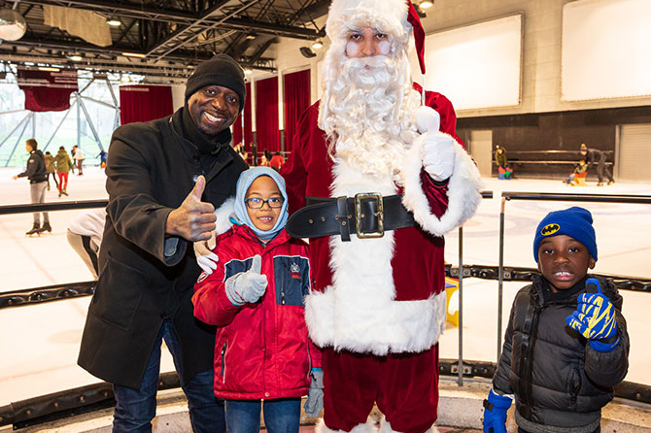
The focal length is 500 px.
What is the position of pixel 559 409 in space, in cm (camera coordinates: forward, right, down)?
(142, 66, 55)

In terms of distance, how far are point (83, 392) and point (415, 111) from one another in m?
1.94

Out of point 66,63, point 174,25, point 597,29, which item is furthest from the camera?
point 66,63

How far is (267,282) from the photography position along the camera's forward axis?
1.46m

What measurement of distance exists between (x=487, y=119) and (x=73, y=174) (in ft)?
55.7

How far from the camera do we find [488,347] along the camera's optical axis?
9.92 feet

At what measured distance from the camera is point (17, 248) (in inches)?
228

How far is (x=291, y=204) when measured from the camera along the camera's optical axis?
1.73 m

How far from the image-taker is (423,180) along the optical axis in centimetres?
136

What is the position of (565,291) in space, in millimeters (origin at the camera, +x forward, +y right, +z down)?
(1442, 694, 218)

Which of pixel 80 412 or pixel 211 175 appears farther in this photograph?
pixel 80 412

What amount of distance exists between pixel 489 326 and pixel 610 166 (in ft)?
41.1

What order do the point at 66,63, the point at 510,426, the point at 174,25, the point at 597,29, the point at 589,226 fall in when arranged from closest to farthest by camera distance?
the point at 589,226 → the point at 510,426 → the point at 597,29 → the point at 174,25 → the point at 66,63

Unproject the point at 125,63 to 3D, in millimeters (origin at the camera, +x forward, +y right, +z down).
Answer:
(23515, -9306, -7139)

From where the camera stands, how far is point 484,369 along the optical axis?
2.47m

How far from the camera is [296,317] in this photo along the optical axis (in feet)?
5.19

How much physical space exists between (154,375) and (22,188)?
14634 mm

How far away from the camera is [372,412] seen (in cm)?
230

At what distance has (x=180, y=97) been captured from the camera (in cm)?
2905

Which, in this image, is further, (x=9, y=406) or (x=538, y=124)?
(x=538, y=124)

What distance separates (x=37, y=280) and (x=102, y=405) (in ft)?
9.39

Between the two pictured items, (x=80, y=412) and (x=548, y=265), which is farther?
(x=80, y=412)

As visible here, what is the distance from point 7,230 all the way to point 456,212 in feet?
23.2
